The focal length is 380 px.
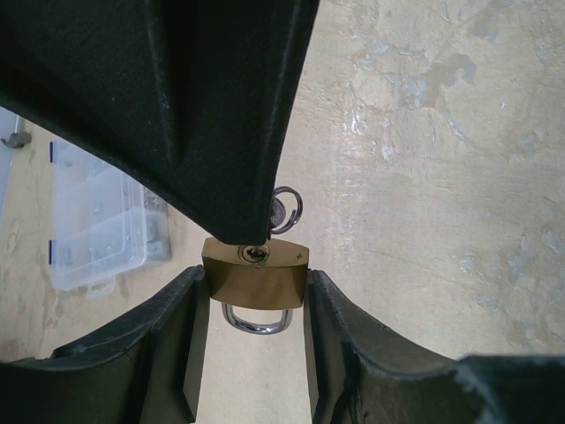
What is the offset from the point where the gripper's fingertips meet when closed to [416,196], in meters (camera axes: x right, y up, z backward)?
(0.096, 0.035, -0.098)

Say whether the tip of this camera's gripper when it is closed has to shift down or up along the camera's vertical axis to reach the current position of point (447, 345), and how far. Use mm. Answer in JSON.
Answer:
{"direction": "down", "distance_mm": 53}

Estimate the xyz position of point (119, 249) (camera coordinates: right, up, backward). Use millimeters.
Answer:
(-146, -34, -337)

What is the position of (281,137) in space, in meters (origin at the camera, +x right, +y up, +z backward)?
(0.000, 0.016, -0.080)

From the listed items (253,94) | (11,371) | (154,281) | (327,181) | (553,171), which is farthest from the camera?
(154,281)

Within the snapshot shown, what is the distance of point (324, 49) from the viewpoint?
0.990 ft

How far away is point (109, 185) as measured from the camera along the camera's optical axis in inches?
14.29

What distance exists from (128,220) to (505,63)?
310 millimetres

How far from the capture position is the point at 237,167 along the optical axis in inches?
3.45

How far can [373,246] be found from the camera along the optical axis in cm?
25.5

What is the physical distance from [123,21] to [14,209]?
0.61 meters

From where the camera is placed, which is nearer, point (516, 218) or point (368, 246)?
point (516, 218)

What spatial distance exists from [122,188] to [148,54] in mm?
313

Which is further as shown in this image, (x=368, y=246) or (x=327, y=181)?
(x=327, y=181)

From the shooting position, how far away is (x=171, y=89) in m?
0.07

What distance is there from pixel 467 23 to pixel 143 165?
0.808 feet

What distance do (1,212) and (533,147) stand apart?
683 millimetres

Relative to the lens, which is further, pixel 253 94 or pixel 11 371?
pixel 253 94

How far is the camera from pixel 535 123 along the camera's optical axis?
0.712 feet

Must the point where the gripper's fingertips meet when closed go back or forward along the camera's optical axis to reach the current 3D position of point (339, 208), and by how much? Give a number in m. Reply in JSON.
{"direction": "forward", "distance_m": 0.125}

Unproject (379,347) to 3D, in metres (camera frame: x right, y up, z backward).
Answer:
(0.019, -0.027, -0.075)

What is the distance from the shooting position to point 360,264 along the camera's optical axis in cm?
25.8

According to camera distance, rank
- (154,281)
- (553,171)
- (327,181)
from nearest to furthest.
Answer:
(553,171) < (327,181) < (154,281)

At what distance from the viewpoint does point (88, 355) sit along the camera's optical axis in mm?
61

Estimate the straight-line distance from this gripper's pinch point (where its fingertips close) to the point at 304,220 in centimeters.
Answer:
14.3

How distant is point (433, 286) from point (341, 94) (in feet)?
0.50

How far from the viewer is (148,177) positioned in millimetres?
91
